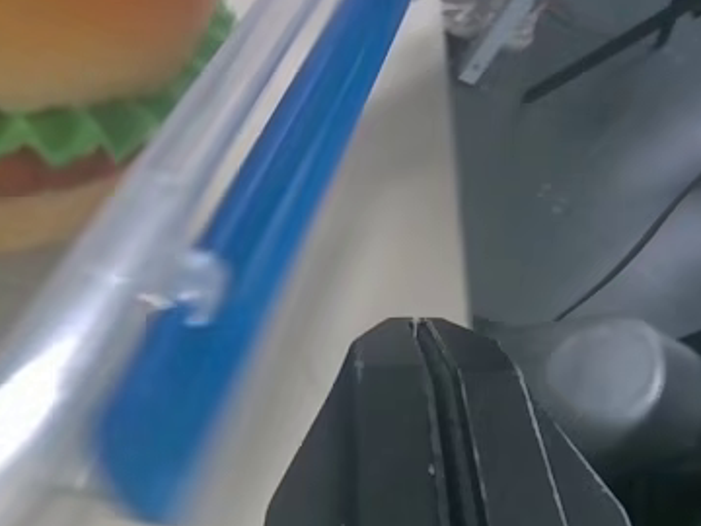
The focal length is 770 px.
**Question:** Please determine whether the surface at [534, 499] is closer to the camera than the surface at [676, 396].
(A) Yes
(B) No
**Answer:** (A)

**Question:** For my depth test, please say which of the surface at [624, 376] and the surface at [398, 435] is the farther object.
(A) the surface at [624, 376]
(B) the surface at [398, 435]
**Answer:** (A)

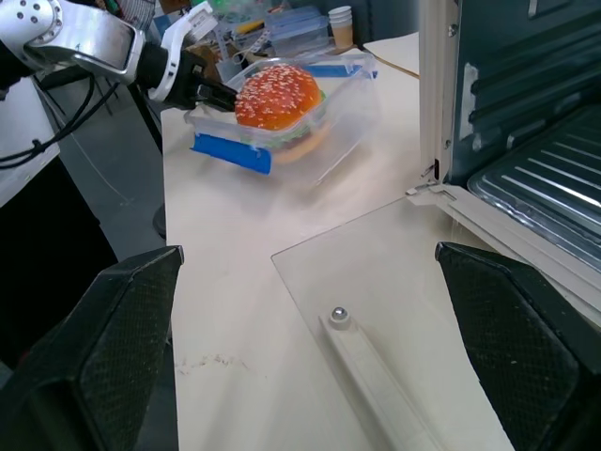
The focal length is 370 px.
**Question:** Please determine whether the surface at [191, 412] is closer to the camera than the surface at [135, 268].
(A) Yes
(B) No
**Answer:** (B)

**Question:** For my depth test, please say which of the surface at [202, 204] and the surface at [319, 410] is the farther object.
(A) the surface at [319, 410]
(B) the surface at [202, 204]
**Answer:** (B)

